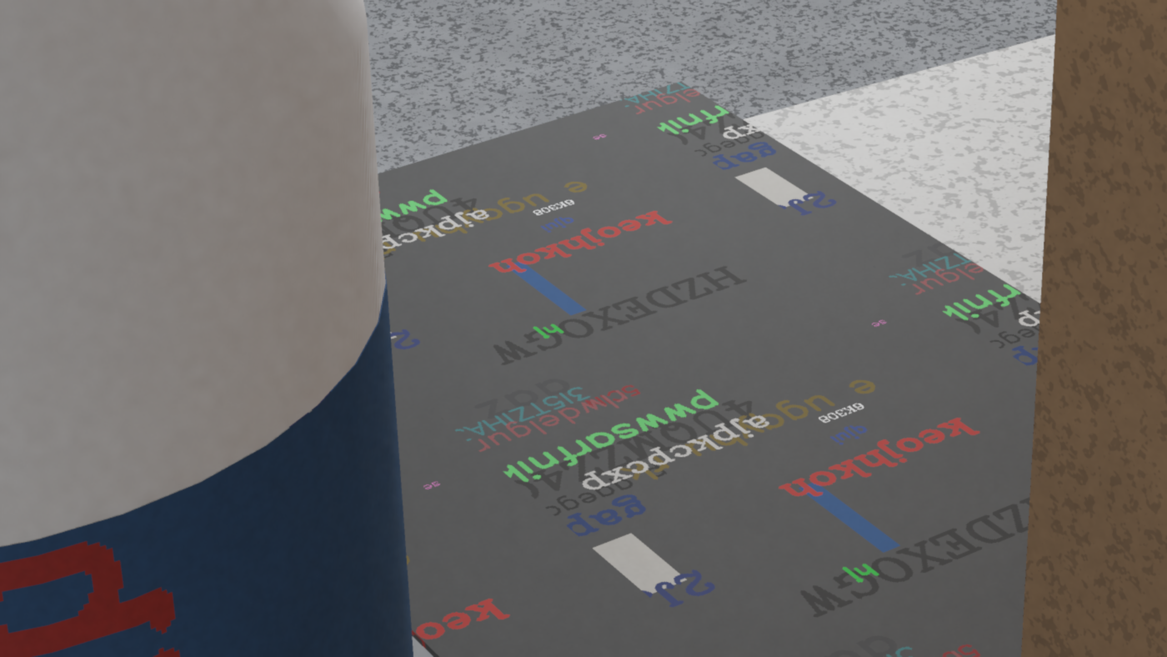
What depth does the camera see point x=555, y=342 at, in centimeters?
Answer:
44.4
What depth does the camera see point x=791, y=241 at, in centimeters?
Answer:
46.9
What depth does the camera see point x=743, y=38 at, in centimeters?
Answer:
233.4
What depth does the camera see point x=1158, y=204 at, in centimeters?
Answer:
25.5
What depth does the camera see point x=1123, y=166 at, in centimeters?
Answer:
25.7
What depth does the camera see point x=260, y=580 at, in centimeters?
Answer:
20.5
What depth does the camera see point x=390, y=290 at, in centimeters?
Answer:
45.9
